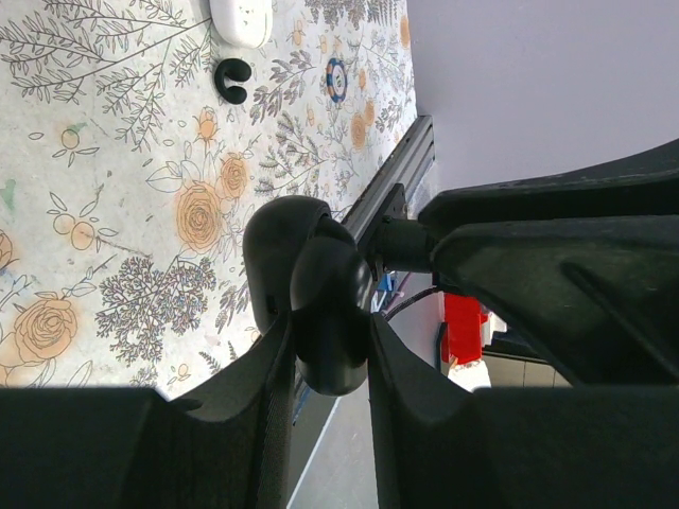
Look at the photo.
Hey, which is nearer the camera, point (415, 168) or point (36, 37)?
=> point (36, 37)
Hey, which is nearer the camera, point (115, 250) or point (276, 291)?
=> point (276, 291)
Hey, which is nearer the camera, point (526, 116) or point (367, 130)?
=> point (367, 130)
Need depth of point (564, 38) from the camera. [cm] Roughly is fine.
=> around 62 centimeters
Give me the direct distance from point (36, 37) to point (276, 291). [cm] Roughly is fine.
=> around 15 centimeters
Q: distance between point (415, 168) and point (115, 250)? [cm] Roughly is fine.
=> around 54 centimeters
